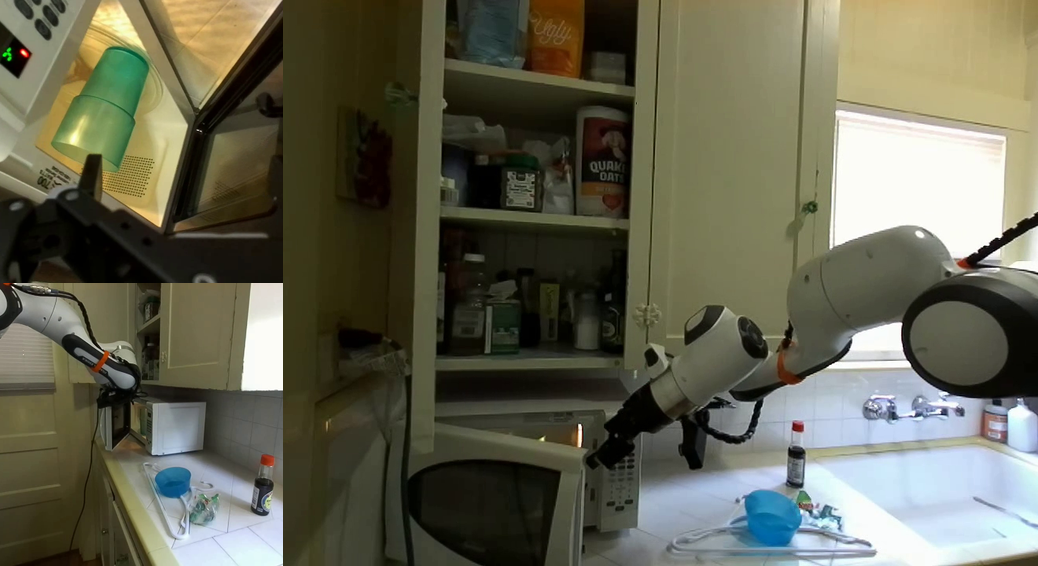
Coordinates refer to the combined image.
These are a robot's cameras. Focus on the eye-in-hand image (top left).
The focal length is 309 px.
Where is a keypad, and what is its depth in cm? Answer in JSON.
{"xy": [22, 8], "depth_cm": 18.5}
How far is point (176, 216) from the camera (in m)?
0.470
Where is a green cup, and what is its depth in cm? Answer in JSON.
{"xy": [110, 106], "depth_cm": 34.5}
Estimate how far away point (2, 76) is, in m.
0.176
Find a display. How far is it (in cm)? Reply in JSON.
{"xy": [1, 43], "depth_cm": 17.3}
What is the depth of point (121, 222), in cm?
9.3
